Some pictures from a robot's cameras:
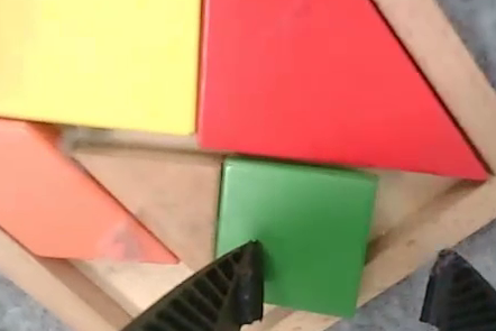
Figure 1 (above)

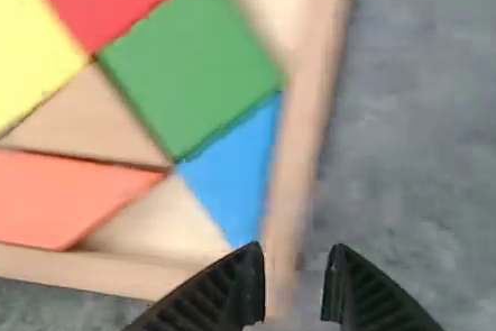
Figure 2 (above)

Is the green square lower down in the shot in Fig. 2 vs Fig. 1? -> No
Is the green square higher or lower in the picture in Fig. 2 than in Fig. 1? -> Higher
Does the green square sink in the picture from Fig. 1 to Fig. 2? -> No
